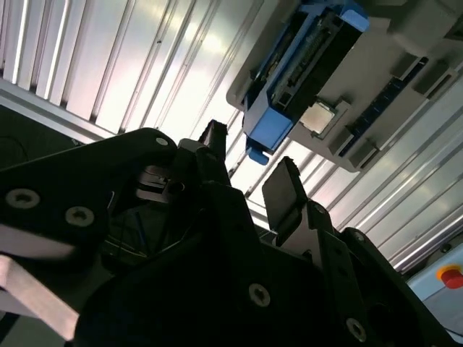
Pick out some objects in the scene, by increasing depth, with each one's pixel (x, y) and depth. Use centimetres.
- blue plastic device: [265, 127]; 20.4 cm
- red emergency stop button: [451, 276]; 42.5 cm
- blue plastic device: [425, 284]; 45.5 cm

